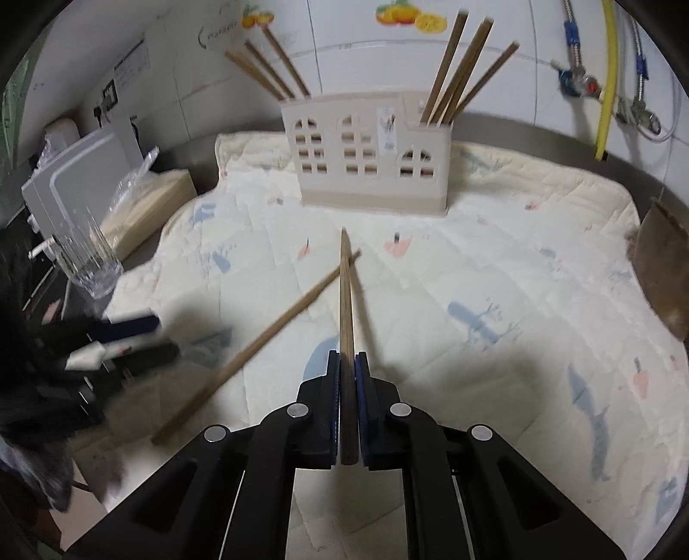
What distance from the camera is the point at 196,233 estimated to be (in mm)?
327

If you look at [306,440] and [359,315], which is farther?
[359,315]

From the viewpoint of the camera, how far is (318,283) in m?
0.23

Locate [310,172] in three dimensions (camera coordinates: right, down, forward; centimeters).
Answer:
(-4.1, -14.9, 30.1)

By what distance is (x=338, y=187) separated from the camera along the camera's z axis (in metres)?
0.30

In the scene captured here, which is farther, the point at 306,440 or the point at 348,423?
the point at 348,423

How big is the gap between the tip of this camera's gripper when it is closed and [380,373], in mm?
41

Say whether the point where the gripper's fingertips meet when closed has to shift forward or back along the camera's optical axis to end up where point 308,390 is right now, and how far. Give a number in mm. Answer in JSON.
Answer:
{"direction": "back", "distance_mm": 36}

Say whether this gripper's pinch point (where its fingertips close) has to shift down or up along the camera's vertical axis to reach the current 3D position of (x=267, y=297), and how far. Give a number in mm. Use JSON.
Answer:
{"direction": "up", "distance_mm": 33}

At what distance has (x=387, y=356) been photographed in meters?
0.17

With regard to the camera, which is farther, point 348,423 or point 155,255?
point 155,255

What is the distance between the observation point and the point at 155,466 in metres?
0.12

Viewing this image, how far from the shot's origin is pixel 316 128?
253mm

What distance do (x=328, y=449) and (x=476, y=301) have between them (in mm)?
170

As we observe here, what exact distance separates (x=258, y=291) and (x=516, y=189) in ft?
1.18

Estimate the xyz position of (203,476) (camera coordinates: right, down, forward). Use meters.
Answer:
(-0.035, 0.046, 0.047)

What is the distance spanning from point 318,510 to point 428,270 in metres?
0.20

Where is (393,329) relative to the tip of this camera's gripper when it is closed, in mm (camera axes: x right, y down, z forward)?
(34, -11, 54)

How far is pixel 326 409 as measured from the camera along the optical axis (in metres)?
0.08

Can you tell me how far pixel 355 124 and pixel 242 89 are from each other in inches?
11.65

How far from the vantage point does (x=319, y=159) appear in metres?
0.28

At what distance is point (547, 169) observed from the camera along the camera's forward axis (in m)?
0.27

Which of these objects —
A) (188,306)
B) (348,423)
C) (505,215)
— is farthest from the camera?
(505,215)

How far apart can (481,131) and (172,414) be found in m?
0.47

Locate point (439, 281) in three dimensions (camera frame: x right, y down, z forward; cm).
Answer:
(7.9, -1.0, 21.2)

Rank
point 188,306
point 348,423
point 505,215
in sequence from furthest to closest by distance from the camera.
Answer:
point 505,215 → point 188,306 → point 348,423

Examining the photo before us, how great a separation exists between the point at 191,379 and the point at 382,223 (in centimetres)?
24.1
